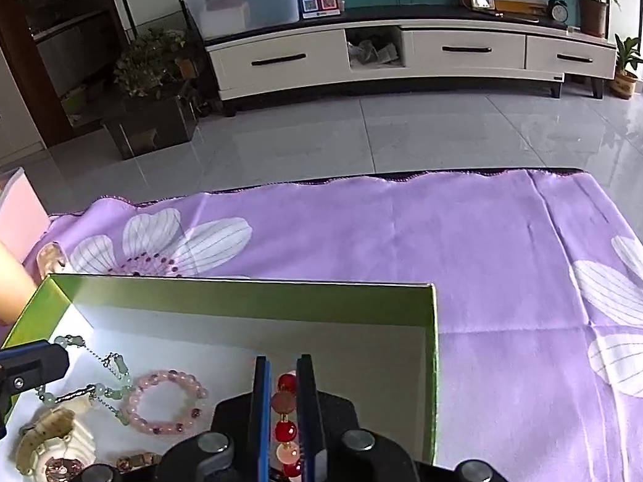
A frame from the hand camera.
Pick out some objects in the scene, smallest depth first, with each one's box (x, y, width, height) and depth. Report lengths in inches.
- small beaded ring: [121, 370, 87, 66]; 9.0 in
- white tv cabinet: [205, 6, 411, 108]; 51.5 in

